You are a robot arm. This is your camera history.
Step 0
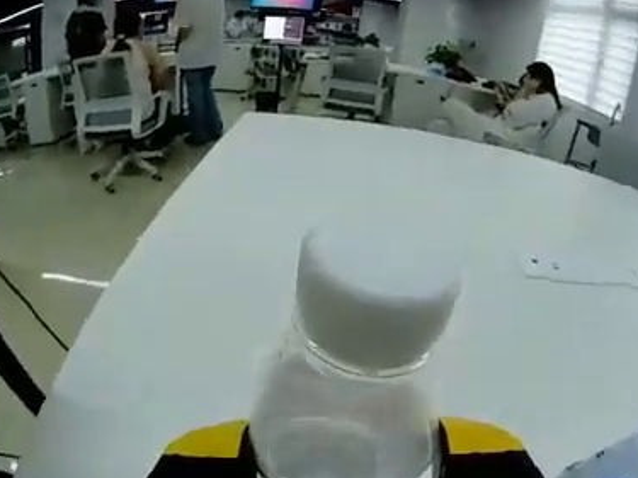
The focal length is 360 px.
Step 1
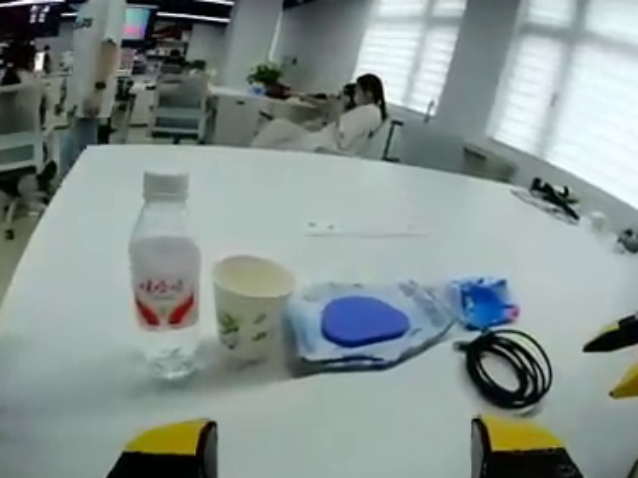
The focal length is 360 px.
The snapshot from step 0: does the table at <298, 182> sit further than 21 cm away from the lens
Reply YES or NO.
YES
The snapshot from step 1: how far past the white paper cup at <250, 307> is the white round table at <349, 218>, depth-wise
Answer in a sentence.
The range offset of the white round table at <349, 218> beyond the white paper cup at <250, 307> is 43 cm.
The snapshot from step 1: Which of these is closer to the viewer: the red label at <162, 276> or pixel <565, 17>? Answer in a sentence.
Of pixel <565, 17> and the red label at <162, 276>, the one nearer the lens is the red label at <162, 276>.
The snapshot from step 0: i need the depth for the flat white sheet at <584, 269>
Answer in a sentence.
Looking through the camera, the flat white sheet at <584, 269> is about 40 cm away.
